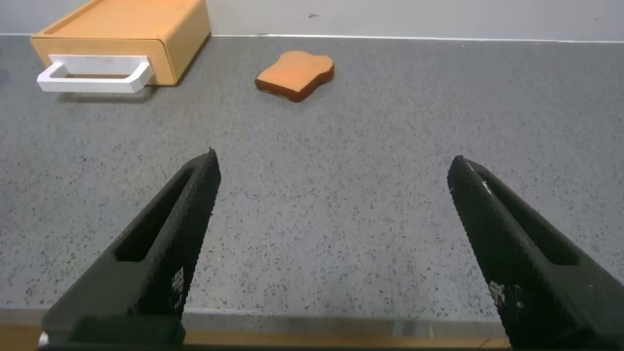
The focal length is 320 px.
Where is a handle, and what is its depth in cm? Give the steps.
Pixel: (98, 64)
Edge pixels: (41, 73), (152, 73)
Span in pixels = 152 - 41 = 111 px
Actual span ≈ 15.3 cm
Distance from the camera = focal length * actual span / span in pixels = 320 * 15.3 / 111 = 44.1 cm
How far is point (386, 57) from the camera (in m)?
0.574
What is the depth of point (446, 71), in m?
0.535
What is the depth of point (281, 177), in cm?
35.8
